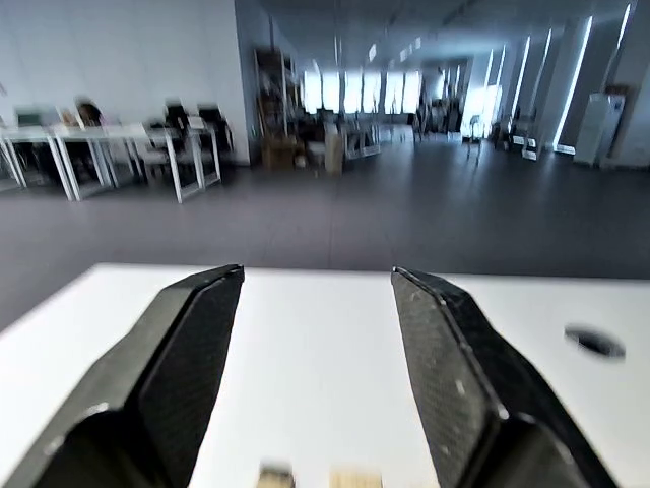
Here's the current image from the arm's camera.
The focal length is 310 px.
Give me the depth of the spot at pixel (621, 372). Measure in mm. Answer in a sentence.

The distance from the camera to the spot at pixel (621, 372) is 306 millimeters.

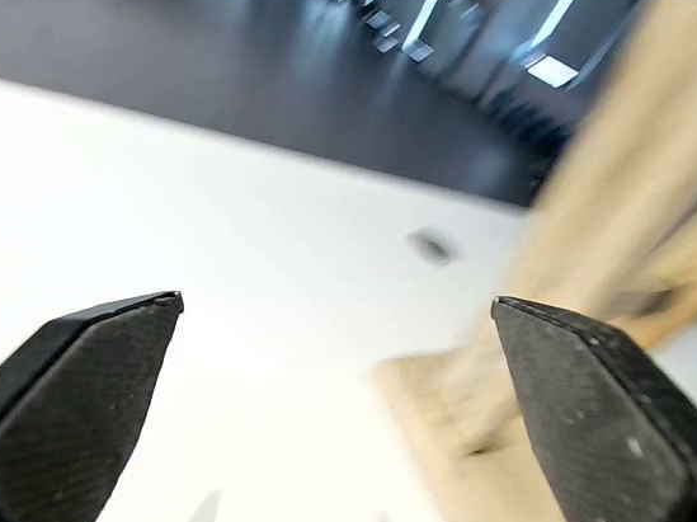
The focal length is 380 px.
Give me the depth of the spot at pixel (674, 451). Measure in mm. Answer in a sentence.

The distance from the camera to the spot at pixel (674, 451) is 48 millimeters.

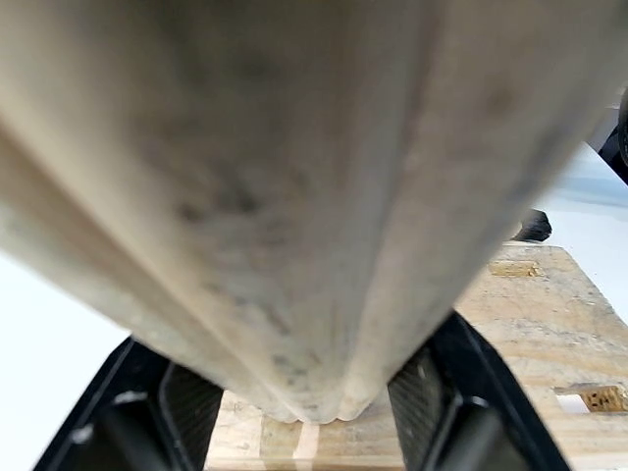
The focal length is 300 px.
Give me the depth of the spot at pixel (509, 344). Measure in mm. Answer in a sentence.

The distance from the camera to the spot at pixel (509, 344) is 138 millimeters.

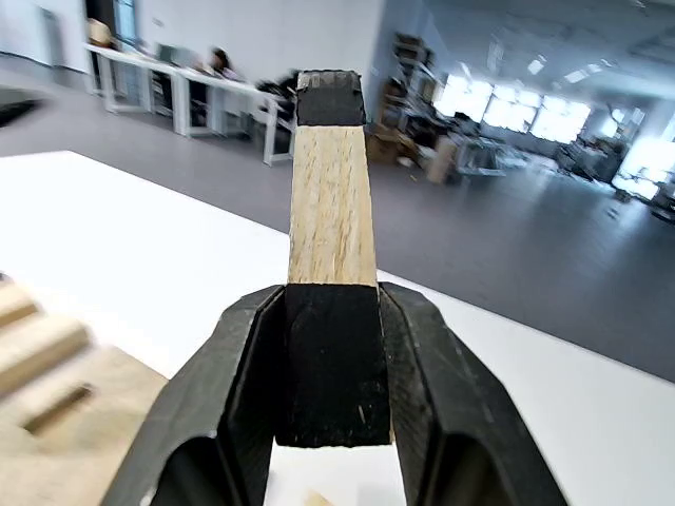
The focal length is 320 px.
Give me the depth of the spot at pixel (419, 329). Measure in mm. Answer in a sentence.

The distance from the camera to the spot at pixel (419, 329) is 70 millimeters.

